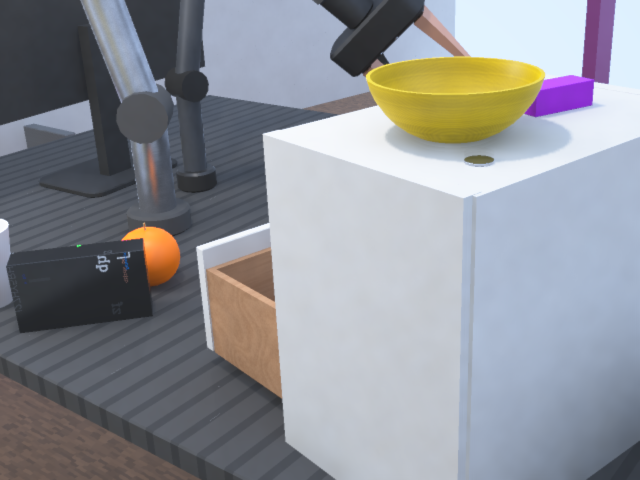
Relative to the camera, the monitor located at (74, 72) sits at a depth of 148.1 centimeters.
The Euclidean distance from the box located at (80, 285) to the coin located at (479, 161) measures 59.9 centimeters.
The segment joining the block located at (562, 95) and pixel (227, 270) has a length of 39.2 centimeters.
The box located at (80, 285) has a depth from the camera of 102.4 centimeters.
Pixel (397, 69) has a depth from the camera of 70.1 centimeters.
